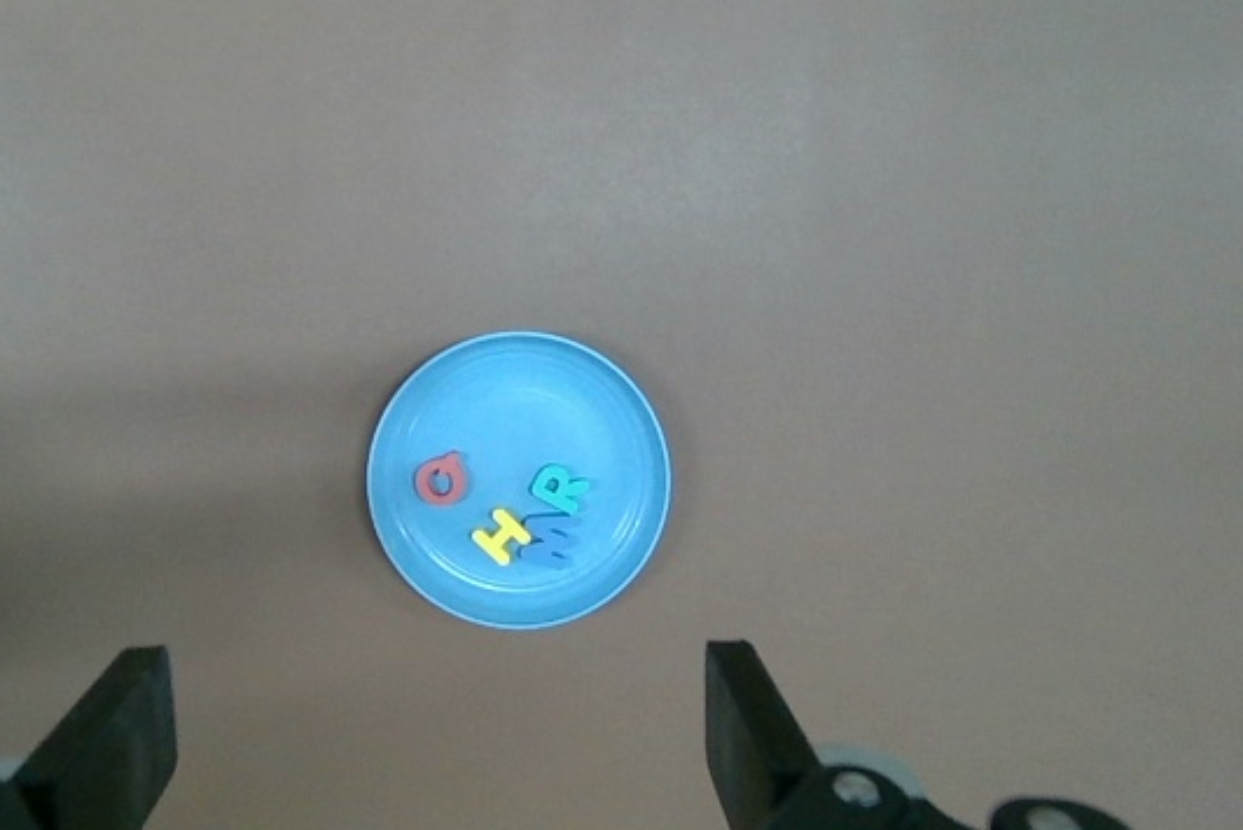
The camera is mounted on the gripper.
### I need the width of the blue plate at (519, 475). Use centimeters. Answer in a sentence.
The blue plate at (519, 475) is approximately 19.7 cm in width.

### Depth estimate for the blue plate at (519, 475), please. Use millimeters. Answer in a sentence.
Relative to the camera, the blue plate at (519, 475) sits at a depth of 607 mm.

